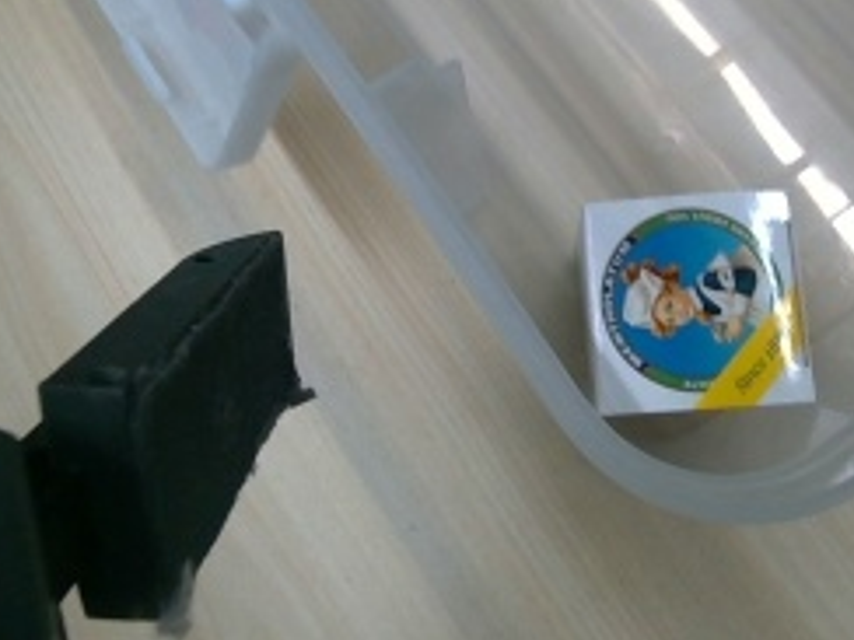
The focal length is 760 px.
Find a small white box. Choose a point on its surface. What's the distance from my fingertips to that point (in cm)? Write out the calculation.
Where the fingertips would meet: at (577, 271), depth ≈ 11.2 cm
Small white box: at (694, 320), depth ≈ 15.3 cm
Forward = object depth - fingertip depth = 15.3 - 11.2 = 4.1 cm
Right of the fingertips ≈ 2.7 cm
Down from the fingertips ≈ 1.2 cm
Total distance = √(forward² + right² + down²) = √(4.1² + 2.7² + 1.2²) = 5.1 cm
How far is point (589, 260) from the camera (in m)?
0.158
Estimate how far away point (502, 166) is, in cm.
23.6
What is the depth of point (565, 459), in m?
0.215
